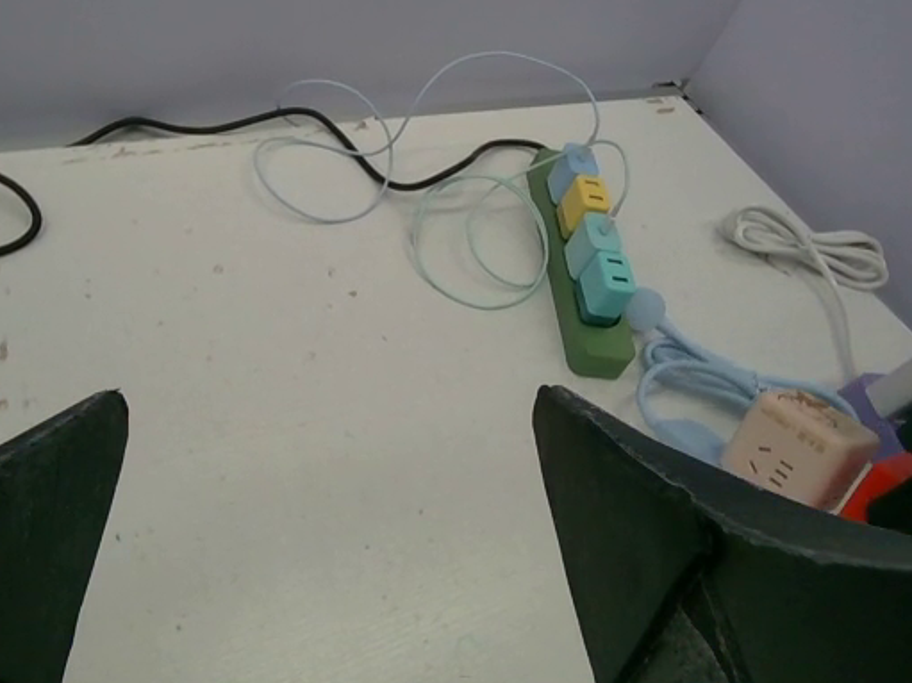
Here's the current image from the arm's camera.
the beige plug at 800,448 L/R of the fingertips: right
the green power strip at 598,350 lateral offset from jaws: 0.186 metres right
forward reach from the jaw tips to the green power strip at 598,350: 0.237 metres
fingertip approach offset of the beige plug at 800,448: 0.114 metres
